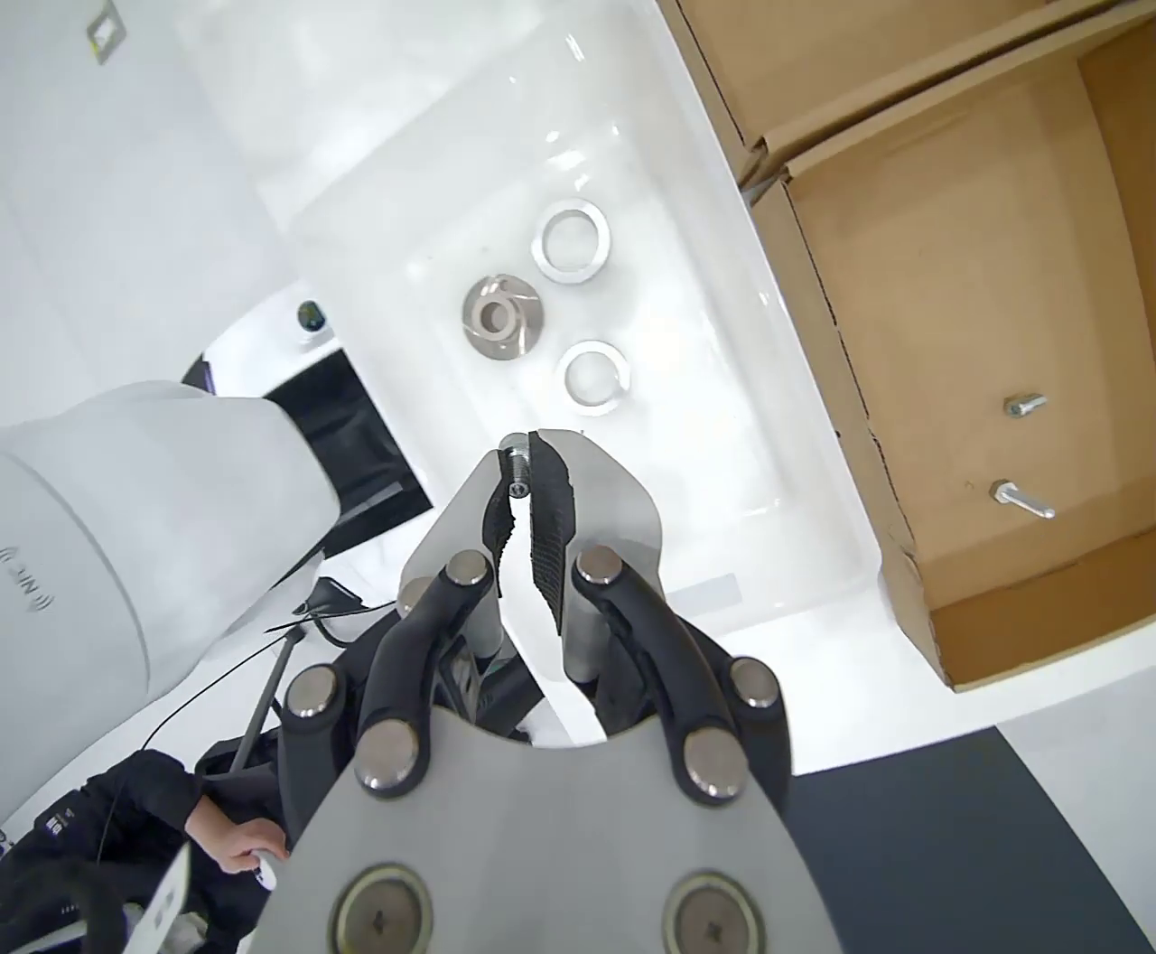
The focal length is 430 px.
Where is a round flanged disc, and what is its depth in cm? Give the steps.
Location: (504, 319)
Opposite edges: (502, 274), (502, 360)
Apparent size = 360 − 274 = 86 px
True size ≈ 5.5 cm
Depth = focal length × true size / apparent size = 430 × 5.5 / 86 = 27.5 cm
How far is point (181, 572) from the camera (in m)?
0.27
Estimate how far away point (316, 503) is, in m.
0.40
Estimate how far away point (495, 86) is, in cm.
25.4
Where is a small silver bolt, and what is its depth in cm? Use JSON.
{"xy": [514, 470], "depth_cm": 12.7}
